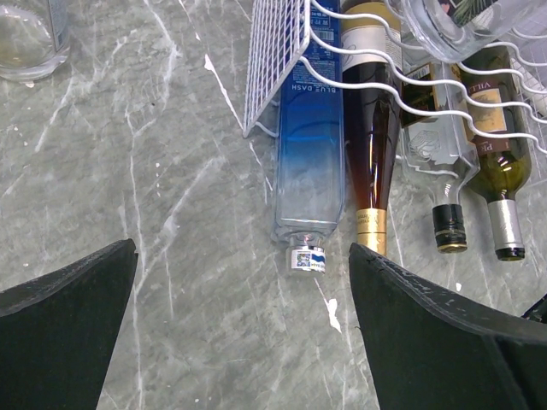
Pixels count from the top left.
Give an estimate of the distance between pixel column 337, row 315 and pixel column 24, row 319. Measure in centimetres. 32.8 centimetres
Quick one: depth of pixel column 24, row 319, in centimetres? 7.6 centimetres
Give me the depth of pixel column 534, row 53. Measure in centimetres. 46.1 centimetres
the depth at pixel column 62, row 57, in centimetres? 33.5 centimetres
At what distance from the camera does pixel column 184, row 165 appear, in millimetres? 357 millimetres
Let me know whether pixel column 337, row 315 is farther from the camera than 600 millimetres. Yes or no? No
